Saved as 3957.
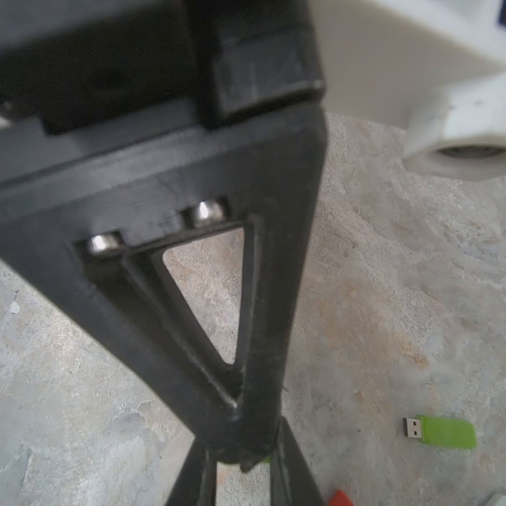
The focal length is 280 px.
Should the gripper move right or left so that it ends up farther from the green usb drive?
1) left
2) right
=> 1
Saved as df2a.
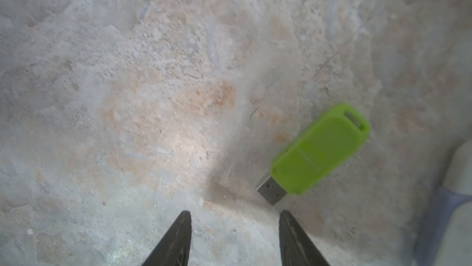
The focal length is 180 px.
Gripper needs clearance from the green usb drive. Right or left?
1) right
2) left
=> 2
